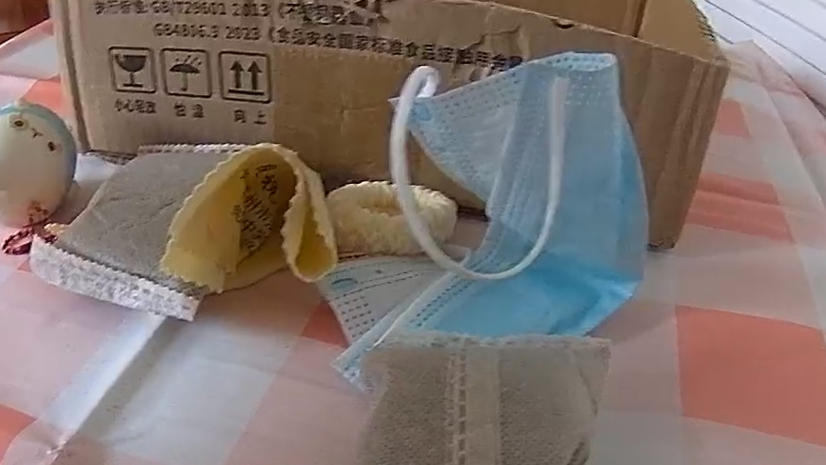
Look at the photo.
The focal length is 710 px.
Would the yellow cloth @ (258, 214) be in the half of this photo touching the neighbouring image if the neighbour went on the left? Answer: yes
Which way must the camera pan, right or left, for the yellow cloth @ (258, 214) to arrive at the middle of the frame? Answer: left
